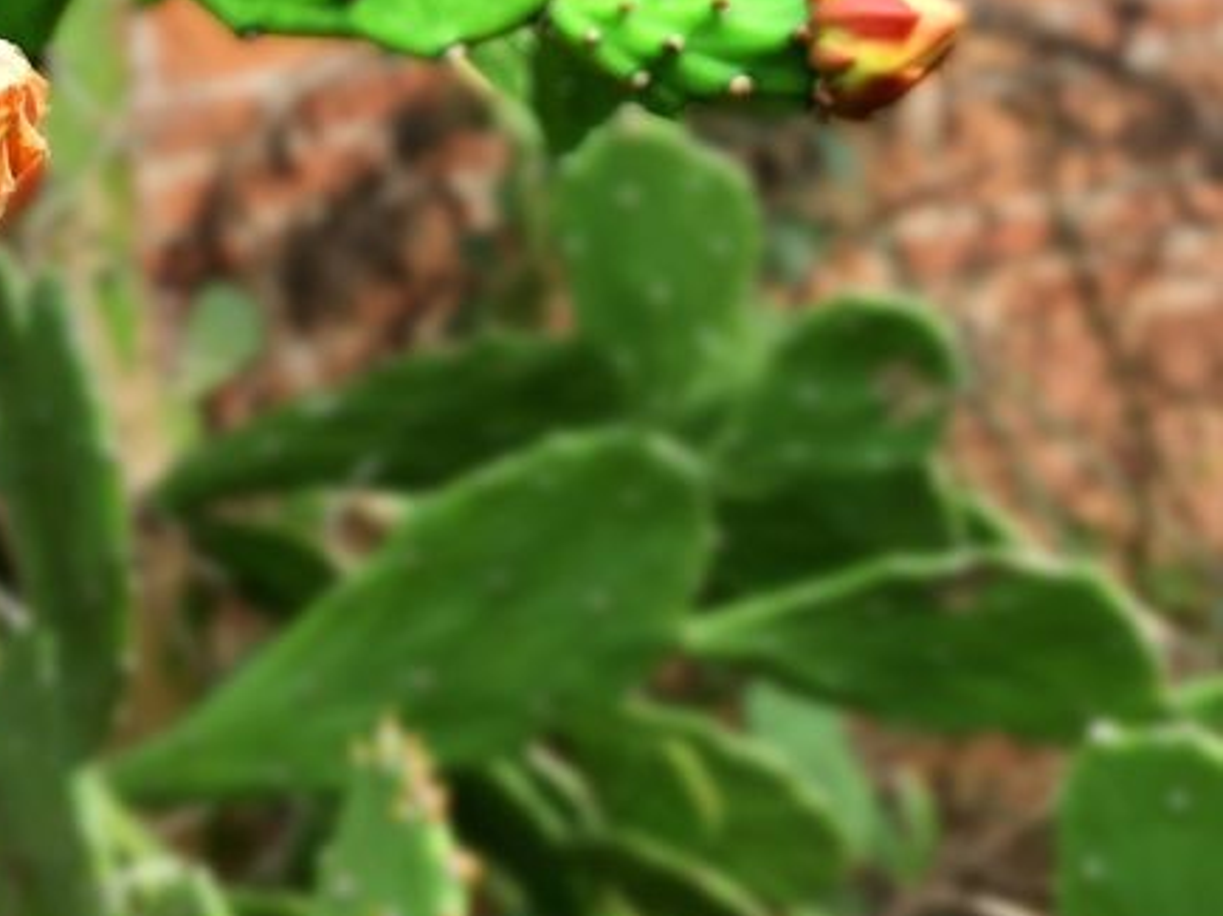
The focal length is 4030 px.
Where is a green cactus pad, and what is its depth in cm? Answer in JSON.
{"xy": [460, 624], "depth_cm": 110.5}
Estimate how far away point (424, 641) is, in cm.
111.0
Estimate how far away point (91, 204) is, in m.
1.406
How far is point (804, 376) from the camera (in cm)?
126.7
